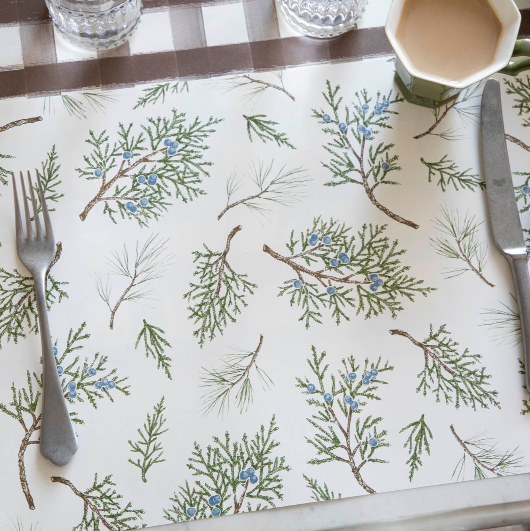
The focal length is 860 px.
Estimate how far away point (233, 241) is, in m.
0.61
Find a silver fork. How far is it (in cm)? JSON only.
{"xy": [38, 267], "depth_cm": 59.6}
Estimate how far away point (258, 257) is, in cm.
61.2
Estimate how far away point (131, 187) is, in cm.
61.8
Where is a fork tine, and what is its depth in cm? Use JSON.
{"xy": [17, 212], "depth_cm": 59.8}
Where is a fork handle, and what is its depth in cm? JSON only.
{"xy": [53, 395], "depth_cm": 57.9}
